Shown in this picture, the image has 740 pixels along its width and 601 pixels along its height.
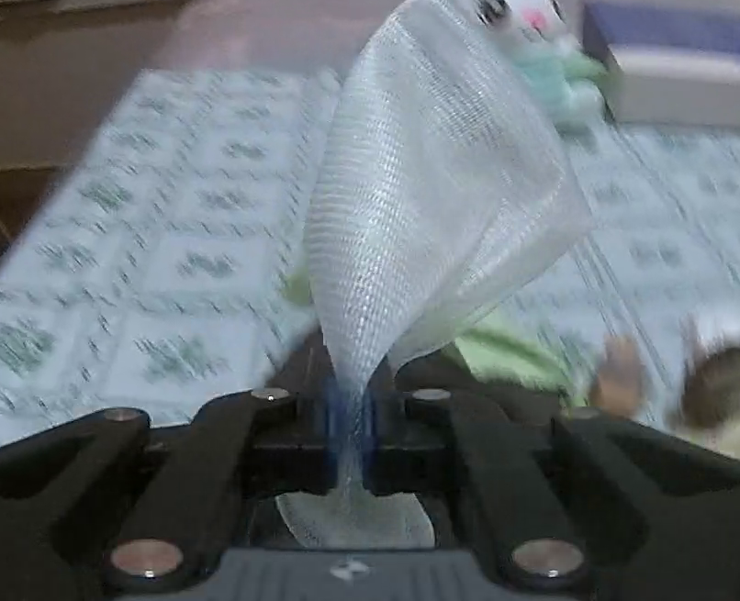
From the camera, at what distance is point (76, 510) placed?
0.236 ft

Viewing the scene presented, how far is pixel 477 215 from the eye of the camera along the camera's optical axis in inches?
6.02

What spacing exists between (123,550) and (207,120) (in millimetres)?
596

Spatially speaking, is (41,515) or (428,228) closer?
(41,515)

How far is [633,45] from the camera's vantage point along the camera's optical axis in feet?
2.045

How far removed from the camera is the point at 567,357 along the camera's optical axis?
363 millimetres

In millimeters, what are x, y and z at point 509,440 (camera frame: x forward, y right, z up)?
(92, 19, -20)

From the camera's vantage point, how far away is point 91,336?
37.0cm

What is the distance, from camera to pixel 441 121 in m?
0.157

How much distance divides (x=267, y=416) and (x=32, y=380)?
29.0cm

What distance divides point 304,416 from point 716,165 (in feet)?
1.810

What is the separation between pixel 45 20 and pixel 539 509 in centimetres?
157.1

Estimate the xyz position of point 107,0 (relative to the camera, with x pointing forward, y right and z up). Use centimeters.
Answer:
(129.5, -56.7, 63.2)

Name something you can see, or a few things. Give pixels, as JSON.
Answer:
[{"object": "white mesh bag", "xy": [441, 183]}]

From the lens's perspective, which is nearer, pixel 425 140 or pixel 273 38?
pixel 425 140

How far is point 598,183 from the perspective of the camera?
522 mm

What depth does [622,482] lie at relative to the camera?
0.252 feet

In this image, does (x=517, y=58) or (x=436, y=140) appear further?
(x=517, y=58)
